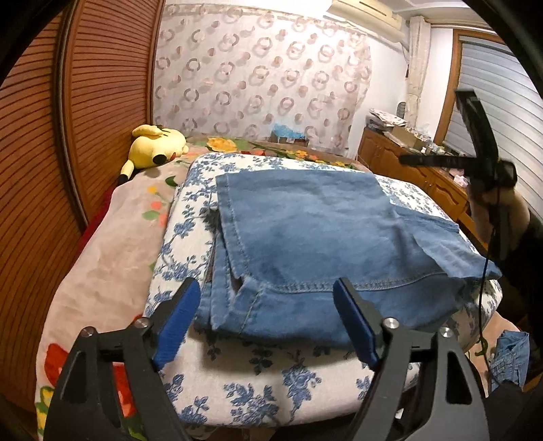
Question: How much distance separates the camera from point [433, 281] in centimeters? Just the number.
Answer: 17.0

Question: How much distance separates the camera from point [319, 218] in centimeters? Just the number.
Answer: 23.5

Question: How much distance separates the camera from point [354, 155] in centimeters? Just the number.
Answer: 211.7

